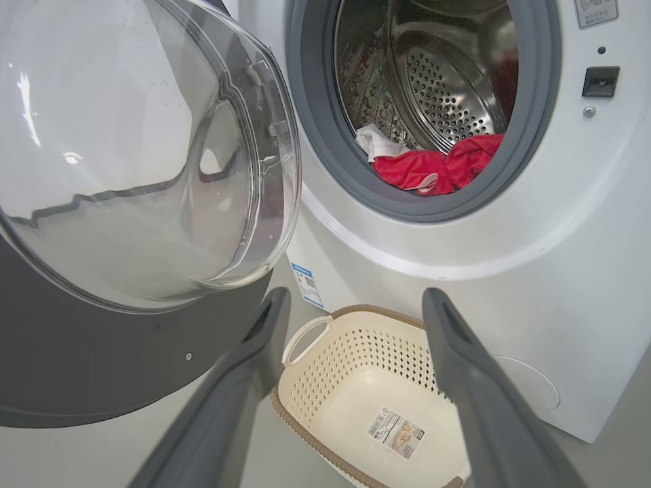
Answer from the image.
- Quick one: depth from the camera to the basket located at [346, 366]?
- 59.8cm
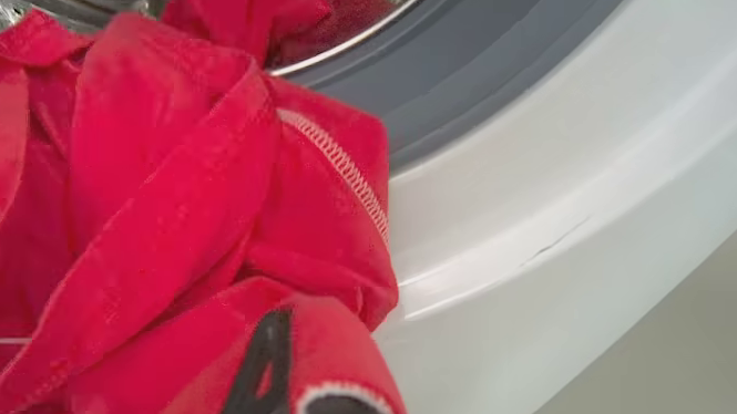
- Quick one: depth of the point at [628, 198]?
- 24.7cm
